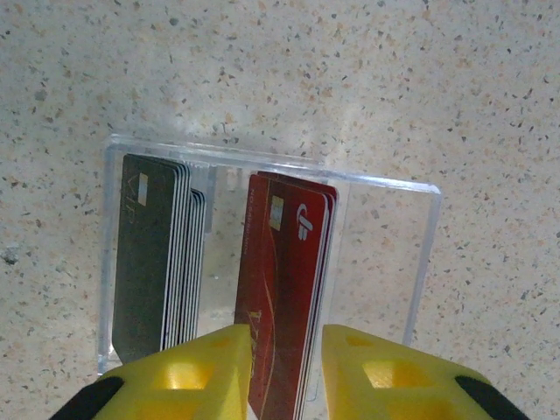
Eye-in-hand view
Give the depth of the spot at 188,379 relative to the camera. Approximately 0.072 metres.
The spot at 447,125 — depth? Approximately 0.161 metres.
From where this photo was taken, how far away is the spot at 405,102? Approximately 0.157 metres.
